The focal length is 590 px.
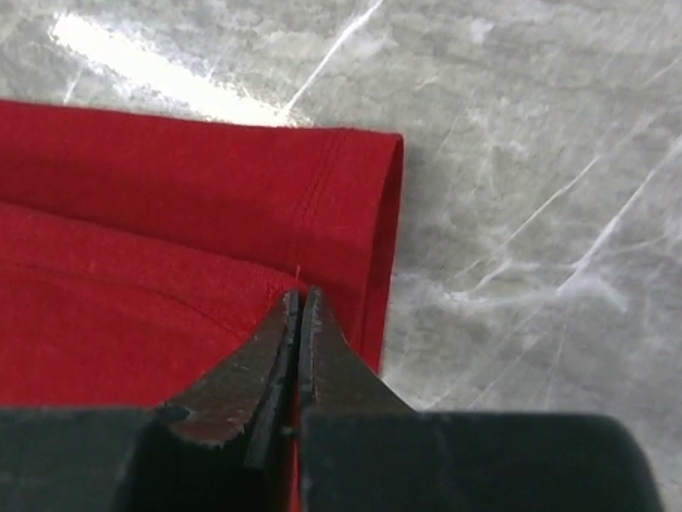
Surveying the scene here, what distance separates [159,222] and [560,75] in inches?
6.06

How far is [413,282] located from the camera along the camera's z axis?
0.710 feet

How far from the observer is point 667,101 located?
0.199m

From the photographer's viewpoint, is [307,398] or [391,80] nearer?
[307,398]

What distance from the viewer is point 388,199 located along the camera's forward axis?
207 mm

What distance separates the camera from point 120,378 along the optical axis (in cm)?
22.8

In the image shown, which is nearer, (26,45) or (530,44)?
(530,44)

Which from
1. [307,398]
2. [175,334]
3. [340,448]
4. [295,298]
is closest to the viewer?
[340,448]

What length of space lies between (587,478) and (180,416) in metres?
0.053

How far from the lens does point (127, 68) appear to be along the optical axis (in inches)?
8.81

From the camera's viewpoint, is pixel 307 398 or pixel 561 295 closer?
pixel 307 398

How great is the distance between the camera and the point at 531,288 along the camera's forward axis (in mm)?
211

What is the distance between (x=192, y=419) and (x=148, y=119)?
6.94 inches

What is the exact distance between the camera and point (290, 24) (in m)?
0.214

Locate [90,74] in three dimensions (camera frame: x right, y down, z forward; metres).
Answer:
(-0.099, -0.072, 0.226)

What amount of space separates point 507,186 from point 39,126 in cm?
18.2

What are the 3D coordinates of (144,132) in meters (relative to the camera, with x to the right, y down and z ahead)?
(-0.075, -0.047, 0.222)

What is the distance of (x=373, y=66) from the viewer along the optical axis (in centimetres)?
21.1

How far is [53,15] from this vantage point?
226 millimetres

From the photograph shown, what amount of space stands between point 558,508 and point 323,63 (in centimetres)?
20.1

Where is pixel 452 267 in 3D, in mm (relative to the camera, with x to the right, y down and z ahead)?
(40, 4, 214)

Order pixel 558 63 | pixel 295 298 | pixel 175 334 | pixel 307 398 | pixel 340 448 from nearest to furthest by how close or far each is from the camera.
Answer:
pixel 340 448, pixel 307 398, pixel 295 298, pixel 558 63, pixel 175 334

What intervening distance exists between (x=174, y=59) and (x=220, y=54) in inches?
0.74
